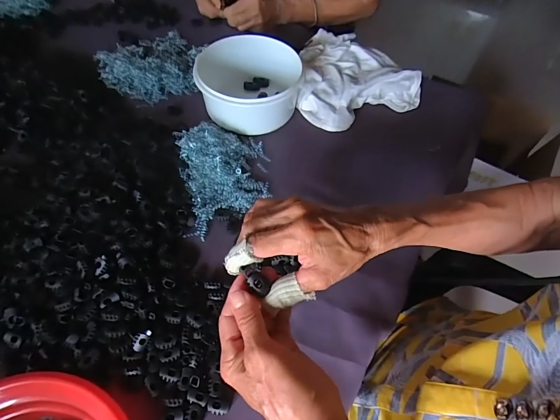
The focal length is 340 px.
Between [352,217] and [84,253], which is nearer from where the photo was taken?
[352,217]

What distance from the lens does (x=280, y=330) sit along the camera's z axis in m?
0.298

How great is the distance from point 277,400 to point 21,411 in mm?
277

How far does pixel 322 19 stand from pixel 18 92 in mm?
585

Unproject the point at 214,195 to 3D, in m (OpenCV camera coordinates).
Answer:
(-0.089, -0.020, 0.459)

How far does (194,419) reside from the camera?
316 millimetres

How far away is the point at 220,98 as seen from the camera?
18.71 inches

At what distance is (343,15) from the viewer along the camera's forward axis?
0.726 meters

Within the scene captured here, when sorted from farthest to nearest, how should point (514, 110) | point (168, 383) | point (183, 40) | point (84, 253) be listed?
point (514, 110)
point (183, 40)
point (84, 253)
point (168, 383)

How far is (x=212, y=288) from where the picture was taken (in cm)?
38.8

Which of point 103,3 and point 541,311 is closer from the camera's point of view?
point 541,311

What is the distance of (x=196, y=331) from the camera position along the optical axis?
0.358m

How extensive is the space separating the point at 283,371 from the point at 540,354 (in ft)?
0.576

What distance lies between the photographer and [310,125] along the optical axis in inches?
22.12

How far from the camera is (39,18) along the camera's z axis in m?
0.685

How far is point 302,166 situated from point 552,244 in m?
0.319

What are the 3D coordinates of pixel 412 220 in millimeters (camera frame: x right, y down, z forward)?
(116, 9, 297)

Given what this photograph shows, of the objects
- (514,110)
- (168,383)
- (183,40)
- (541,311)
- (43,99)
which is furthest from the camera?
(514,110)

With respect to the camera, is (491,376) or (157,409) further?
(157,409)

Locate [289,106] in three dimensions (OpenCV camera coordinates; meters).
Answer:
(0.015, -0.171, 0.566)

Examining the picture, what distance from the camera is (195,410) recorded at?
320 mm

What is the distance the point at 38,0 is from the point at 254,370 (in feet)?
2.857

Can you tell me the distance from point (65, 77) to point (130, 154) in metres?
0.241
